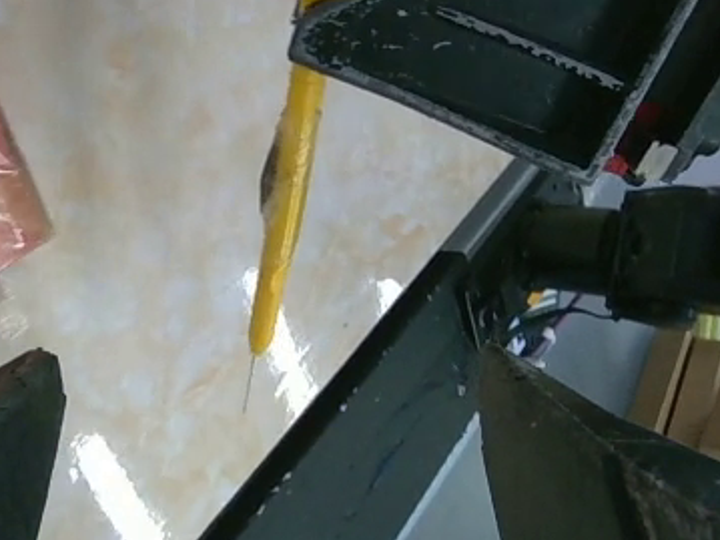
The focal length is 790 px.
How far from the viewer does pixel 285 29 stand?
1.189ft

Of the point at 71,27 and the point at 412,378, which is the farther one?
the point at 412,378

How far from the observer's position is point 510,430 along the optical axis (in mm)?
130

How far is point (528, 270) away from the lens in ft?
1.914

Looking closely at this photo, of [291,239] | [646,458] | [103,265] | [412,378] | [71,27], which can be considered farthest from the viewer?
[412,378]

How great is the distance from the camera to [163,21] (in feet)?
0.990

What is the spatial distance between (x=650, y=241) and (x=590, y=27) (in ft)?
1.149

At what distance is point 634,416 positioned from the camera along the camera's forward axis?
2.878 ft

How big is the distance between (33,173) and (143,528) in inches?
6.31

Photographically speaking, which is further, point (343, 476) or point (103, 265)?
point (343, 476)

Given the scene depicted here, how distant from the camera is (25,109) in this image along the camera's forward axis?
256mm

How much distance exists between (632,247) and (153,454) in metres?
0.340

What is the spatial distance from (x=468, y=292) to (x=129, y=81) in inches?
11.84

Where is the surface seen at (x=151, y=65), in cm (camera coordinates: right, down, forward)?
(-8.2, -8.0, 30.0)

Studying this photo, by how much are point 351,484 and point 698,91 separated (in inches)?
12.62

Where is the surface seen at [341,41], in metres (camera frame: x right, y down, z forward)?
(-0.005, -0.056, 0.192)

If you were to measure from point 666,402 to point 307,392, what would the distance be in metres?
0.591

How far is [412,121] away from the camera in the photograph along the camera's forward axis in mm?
465

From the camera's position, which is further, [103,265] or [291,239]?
[103,265]

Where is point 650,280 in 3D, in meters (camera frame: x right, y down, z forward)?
(0.178, 0.006, 0.510)

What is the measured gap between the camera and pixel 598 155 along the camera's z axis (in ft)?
0.627

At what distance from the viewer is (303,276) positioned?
0.398 meters

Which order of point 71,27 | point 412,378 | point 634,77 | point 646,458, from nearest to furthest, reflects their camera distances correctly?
point 646,458 → point 634,77 → point 71,27 → point 412,378
